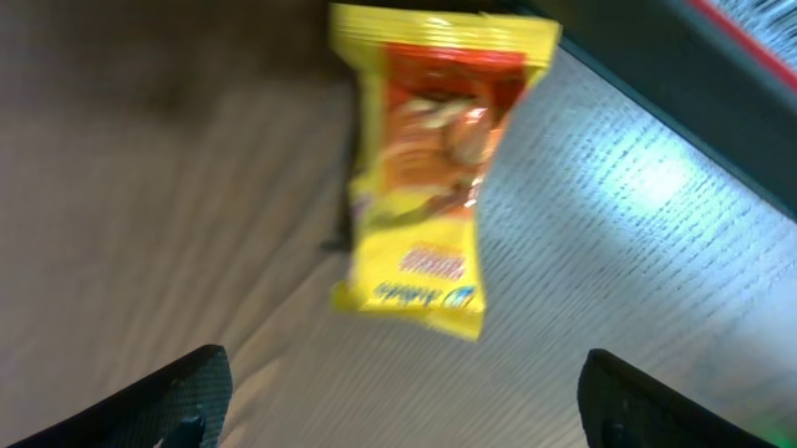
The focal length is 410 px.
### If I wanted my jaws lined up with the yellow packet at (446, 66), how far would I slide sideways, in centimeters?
Right: 1.4cm.

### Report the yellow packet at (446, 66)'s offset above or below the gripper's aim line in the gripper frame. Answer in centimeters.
Up: 6.1cm.

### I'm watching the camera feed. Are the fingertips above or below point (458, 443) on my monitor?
Above.

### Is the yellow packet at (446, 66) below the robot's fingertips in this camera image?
No.

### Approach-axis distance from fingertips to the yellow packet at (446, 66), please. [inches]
~2.3in.

